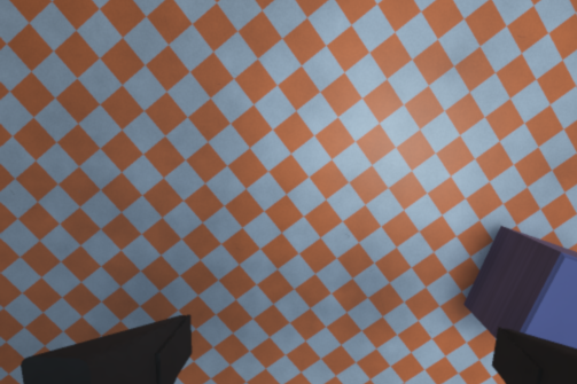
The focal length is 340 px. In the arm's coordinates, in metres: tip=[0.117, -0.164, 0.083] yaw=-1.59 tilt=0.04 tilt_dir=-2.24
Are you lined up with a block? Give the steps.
Block: pixel (555, 295)
Going straight down, the gripper lands at: (332, 271)
Offset right in the image ~ 0.089 m
Offset up in the image ~ 0.012 m, after correcting for the viewing angle (in raw pixels, the point is below the landing spot)
Image right, in the arm's axes = (cos(yaw), sin(yaw)) = (cos(-1.59), sin(-1.59)) = (-0.019, -1.000)
Image up, in the arm's axes = (-sin(yaw), cos(yaw)) = (1.000, -0.019)
Move = offset right * image right + offset up * image up = 0.089 * (-0.019, -1.000) + 0.012 * (1.000, -0.019) = (0.010, -0.089) m
New position = tip + move = (0.117, -0.164) + (0.010, -0.089) = (0.127, -0.253) m
Distance to move = sqrt(0.010**2 + (-0.089)**2) = 0.090 m
Lined up (within 0.02 m)? 0.090 >= 0.02, so no
